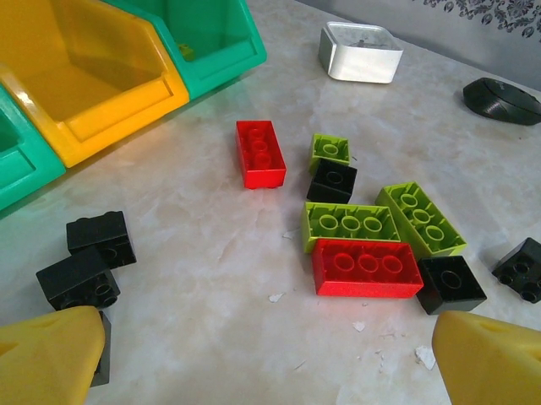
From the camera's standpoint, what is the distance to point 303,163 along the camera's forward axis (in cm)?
30.1

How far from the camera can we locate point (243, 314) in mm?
203

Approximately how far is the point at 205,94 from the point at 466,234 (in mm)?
281

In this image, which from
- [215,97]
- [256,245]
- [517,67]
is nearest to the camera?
[256,245]

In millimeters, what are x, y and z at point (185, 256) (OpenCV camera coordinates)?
(-53, 35, 224)

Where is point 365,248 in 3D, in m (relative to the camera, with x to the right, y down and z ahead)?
(0.067, 0.029, 0.221)

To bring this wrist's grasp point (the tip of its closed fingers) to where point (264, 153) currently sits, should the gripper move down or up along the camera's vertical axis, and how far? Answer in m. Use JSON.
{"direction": "up", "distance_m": 0.076}

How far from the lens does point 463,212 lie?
0.282 m

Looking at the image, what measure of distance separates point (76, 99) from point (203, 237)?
0.675ft

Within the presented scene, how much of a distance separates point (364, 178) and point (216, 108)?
16.4cm

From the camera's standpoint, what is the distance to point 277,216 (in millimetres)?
256

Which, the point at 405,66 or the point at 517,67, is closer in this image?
the point at 405,66

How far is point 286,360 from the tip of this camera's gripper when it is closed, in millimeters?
109

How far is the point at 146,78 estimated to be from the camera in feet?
1.015

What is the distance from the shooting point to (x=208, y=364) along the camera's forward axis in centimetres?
18.1

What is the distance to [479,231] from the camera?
0.270m

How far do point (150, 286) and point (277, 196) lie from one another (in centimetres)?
11.9

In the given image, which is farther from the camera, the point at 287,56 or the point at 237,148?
the point at 287,56

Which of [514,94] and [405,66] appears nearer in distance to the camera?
[514,94]

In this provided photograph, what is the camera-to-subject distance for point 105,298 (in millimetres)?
186

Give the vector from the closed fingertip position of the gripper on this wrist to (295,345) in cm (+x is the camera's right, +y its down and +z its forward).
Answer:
(1.7, 4.8, 10.0)

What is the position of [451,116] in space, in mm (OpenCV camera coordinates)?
(219, -105, 386)

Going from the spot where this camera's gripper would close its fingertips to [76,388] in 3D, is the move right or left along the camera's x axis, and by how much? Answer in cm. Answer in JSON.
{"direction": "left", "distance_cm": 4.8}

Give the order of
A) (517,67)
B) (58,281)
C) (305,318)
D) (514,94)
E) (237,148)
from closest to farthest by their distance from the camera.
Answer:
(58,281), (305,318), (237,148), (514,94), (517,67)

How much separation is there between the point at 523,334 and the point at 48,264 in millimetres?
238

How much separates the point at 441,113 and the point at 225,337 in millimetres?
354

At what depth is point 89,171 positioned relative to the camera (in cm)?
26.4
